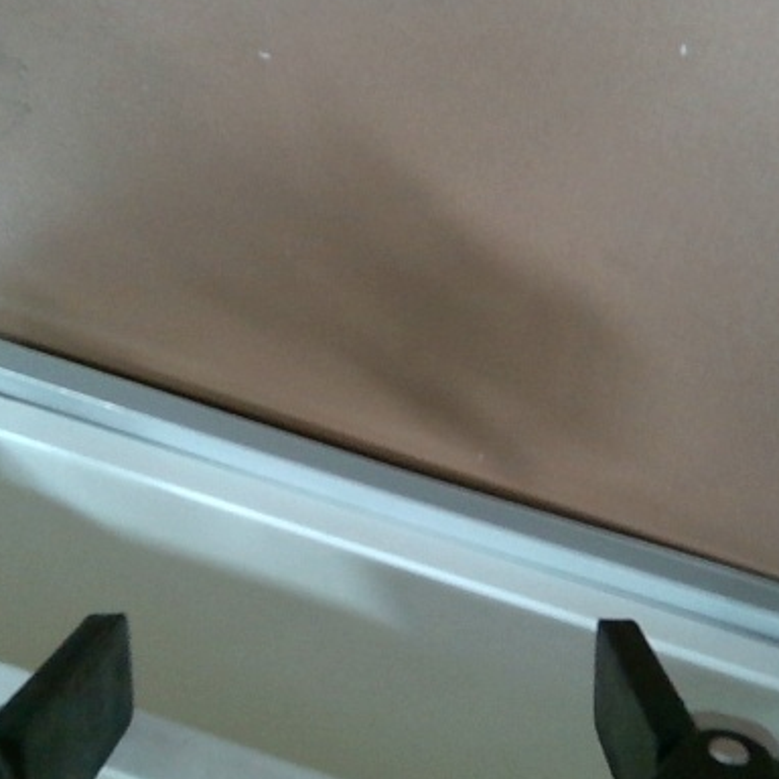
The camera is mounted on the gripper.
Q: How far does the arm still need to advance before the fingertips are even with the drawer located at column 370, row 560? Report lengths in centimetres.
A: 2.8 centimetres
